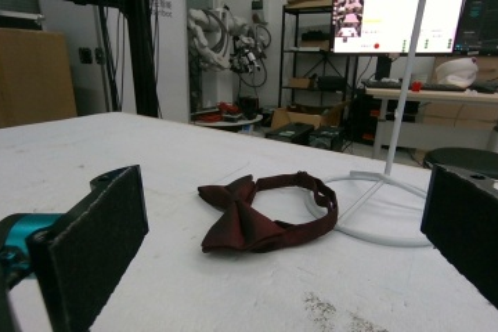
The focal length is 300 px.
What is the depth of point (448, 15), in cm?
141.9
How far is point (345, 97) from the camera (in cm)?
281.9
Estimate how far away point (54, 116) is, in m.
1.852
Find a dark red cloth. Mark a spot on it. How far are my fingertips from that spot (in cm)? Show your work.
Where the fingertips would meet: pixel (275, 183), depth ~ 11.2 cm
Dark red cloth: pixel (244, 231), depth ~ 21.7 cm
Forward = object depth - fingertip depth = 21.7 - 11.2 = 10.5 cm
Right of the fingertips ~ -1.4 cm
Down from the fingertips ~ 4.1 cm
Straight-line distance = sqrt(forward**2 + right**2 + down**2) = sqrt(10.5**2 + (-1.4)**2 + 4.1**2) = 11.4 cm
